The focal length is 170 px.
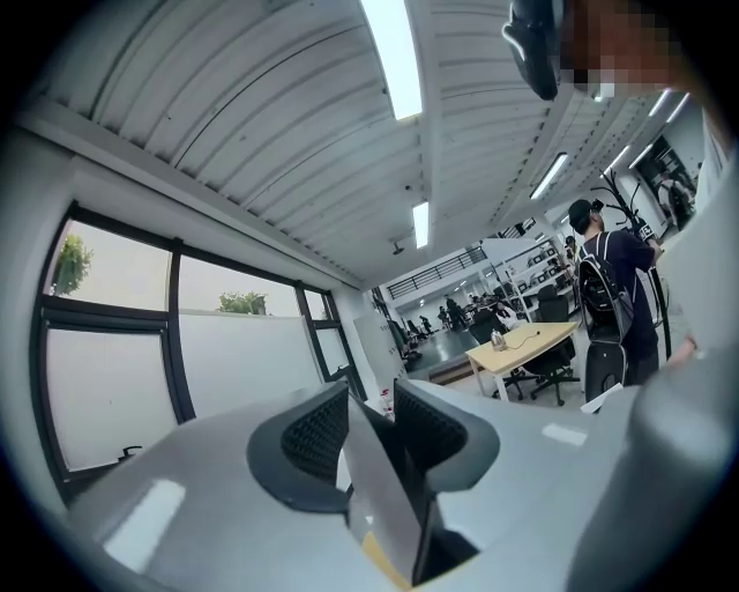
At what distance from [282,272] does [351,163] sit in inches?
61.83

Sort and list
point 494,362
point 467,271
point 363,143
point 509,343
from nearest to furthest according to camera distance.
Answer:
point 363,143
point 494,362
point 509,343
point 467,271

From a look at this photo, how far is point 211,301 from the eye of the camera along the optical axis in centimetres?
123.3

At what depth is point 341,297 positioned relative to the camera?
3.377 metres

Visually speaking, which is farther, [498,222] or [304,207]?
[498,222]

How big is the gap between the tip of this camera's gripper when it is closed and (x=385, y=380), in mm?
3065

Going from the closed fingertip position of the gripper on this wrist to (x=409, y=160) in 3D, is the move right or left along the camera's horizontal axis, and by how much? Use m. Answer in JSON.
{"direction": "right", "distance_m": 0.422}

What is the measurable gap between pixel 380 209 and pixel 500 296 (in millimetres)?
3941

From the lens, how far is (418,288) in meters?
4.406

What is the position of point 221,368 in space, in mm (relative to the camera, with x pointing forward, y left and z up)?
(1069, 1150, -565)

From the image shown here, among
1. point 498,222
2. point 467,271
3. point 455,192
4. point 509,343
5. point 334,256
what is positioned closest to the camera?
point 509,343

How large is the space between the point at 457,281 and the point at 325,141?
421.3 centimetres

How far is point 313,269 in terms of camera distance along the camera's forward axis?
257.4 cm

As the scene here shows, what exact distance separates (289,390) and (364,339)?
164.3 cm

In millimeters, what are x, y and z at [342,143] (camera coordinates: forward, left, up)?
(1163, 211, 1261)

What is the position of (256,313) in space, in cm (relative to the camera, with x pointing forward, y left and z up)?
(169.8, 120.1, -19.2)

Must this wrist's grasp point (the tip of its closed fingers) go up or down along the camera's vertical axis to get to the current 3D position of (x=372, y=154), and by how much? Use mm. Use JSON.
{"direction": "up", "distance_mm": 1364}

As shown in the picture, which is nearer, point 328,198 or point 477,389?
point 328,198

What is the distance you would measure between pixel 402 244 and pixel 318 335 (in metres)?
2.307

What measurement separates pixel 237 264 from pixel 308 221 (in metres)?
0.940

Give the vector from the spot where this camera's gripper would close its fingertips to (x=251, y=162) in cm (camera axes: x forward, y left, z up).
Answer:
(89.3, 91.5, 109.5)

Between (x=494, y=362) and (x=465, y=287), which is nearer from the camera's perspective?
(x=494, y=362)

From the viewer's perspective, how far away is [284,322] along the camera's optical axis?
202.1 centimetres

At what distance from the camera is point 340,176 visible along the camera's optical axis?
1477 mm

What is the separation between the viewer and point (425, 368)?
3910mm

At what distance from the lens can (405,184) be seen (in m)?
1.844

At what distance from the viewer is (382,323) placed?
130.77 inches
